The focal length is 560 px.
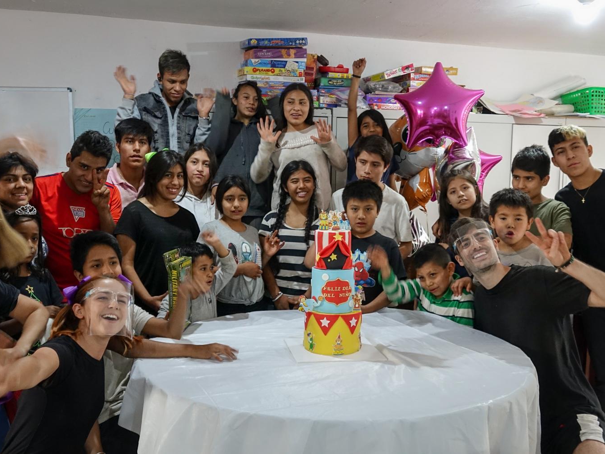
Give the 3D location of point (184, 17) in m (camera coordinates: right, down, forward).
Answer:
(-0.82, -1.45, 3.83)

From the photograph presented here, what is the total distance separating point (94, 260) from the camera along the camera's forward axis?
6.80ft

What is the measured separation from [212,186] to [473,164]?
148cm

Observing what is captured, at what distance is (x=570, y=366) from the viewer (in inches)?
76.5

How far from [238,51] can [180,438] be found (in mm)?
3344

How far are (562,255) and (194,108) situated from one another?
227 centimetres

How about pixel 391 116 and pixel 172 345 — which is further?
pixel 391 116

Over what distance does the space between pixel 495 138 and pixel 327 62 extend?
152 cm

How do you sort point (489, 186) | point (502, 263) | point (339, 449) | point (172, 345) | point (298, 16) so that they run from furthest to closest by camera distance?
point (489, 186), point (298, 16), point (502, 263), point (172, 345), point (339, 449)

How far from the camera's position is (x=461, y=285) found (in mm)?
2235

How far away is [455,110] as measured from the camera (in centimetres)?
313

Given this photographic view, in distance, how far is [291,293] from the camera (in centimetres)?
265

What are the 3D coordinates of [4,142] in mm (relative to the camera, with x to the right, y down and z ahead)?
(-855, -241, 1578)

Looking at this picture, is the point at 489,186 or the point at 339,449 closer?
the point at 339,449

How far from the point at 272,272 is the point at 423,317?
0.77 meters

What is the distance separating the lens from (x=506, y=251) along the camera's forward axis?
2.34m

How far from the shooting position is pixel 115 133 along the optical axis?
9.55 feet

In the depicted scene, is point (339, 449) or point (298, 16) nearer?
point (339, 449)

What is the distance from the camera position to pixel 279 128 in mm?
3217

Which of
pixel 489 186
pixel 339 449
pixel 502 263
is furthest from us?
pixel 489 186

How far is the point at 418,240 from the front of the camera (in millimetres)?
3028

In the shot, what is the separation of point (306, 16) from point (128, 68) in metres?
1.30

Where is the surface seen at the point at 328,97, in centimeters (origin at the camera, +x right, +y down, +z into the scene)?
(18, -89, 383)
